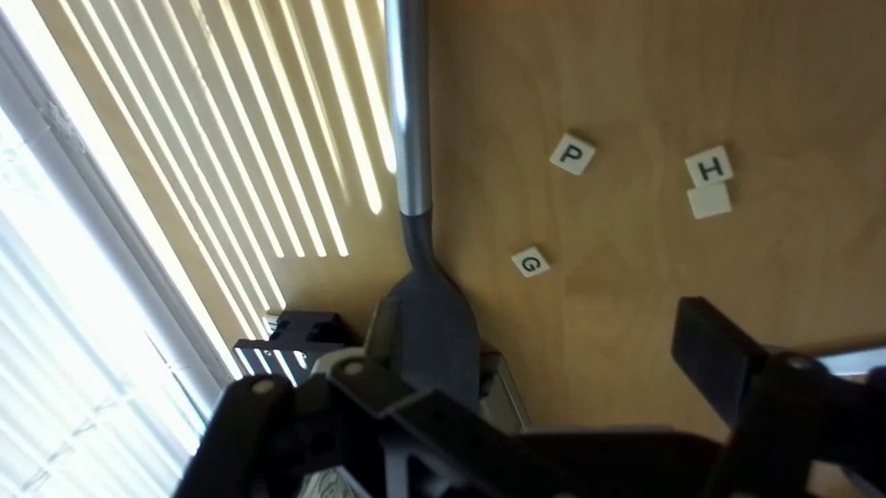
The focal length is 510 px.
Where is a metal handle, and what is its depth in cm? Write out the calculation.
Location: (413, 153)
Edges: (391, 108), (428, 106)
Apparent size = sqrt((428 - 391)^2 + (108 - 106)^2) = 37 px
Actual size ≈ 1.9 cm
Depth = focal length * actual size / apparent size = 510 * 1.9 / 37 = 26.2 cm
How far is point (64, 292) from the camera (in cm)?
37.7
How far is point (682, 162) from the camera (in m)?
0.267
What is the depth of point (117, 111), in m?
0.343
